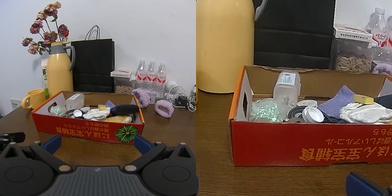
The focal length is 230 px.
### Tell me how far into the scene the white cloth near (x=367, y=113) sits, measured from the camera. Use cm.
32.2

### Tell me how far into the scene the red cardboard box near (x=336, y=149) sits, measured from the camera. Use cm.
29.1

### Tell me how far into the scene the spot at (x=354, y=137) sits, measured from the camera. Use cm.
28.6

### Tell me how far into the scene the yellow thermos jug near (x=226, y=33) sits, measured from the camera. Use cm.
45.0

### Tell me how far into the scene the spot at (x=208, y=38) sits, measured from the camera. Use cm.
44.7

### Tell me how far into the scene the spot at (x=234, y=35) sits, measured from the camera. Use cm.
45.9

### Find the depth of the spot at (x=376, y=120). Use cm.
30.1

